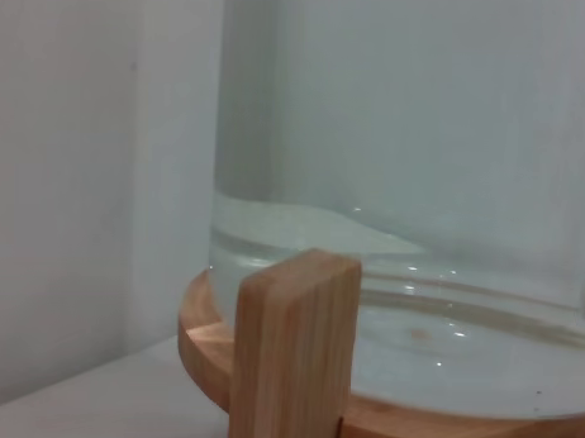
Where along the depth axis is the stand post located at (291, 401), counting from the camera? Roughly is fine. Answer: roughly 7 inches
Would the surface at (39, 81) be more than 8 inches from the camera in this shot? Answer: yep
So how far away from us is the surface at (144, 270) in this picture? Roughly is fine. Answer: roughly 18 inches
Tell me the distance from the viewpoint to the surface at (243, 317). Roughly is fine. Answer: roughly 6 inches
Tell which is farther away: the surface at (228, 248) or the surface at (280, 406). Answer: the surface at (228, 248)
Tell which is farther away: the surface at (19, 201) or the surface at (514, 372). Answer: the surface at (19, 201)
Distance, the surface at (228, 248) to the stand post located at (291, 401)? Roughly is fine. Answer: roughly 3 inches
